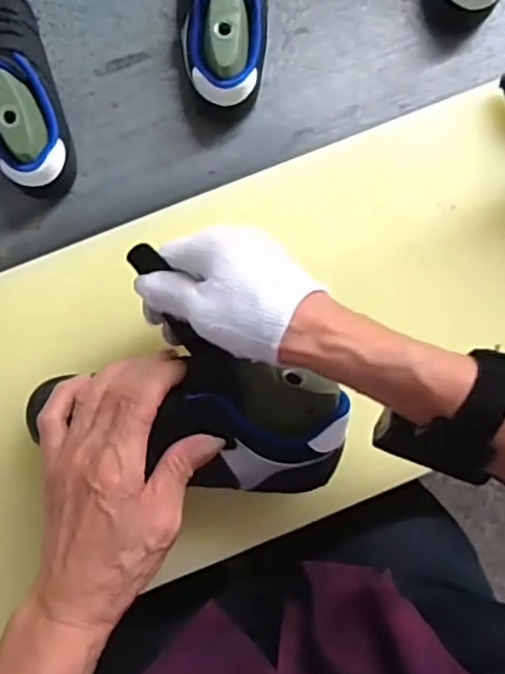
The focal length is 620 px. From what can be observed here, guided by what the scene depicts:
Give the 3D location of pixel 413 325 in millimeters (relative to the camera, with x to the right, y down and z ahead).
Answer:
(132, -10, 510)

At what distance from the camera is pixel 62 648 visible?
13.19 inches

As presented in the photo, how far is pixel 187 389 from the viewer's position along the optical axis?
40.3 cm

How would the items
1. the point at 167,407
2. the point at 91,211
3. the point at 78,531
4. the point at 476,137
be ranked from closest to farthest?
the point at 78,531 < the point at 167,407 < the point at 476,137 < the point at 91,211

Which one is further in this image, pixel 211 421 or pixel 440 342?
pixel 440 342

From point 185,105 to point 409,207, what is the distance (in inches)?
8.72

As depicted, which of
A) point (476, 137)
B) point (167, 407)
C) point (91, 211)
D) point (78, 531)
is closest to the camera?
point (78, 531)

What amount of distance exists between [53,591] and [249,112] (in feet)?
1.361

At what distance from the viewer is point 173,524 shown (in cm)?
37.1

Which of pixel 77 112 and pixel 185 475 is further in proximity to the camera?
pixel 77 112

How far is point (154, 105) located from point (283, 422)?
326 millimetres

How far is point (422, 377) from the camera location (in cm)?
32.4

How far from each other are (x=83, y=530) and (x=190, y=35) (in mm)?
394

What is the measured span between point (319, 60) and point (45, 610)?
49.2 centimetres

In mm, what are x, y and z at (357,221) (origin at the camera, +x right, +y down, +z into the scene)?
(86, -95, 503)

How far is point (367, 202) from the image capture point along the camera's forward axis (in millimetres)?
499

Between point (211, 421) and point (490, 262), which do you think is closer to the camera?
point (211, 421)

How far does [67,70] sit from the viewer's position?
1.799 feet

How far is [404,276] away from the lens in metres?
0.509

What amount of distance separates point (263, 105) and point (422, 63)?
152 mm

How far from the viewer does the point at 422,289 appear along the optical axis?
508 millimetres

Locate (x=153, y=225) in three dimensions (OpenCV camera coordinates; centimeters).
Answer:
(-8.0, -9.1, 49.3)

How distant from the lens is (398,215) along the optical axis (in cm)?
50.1
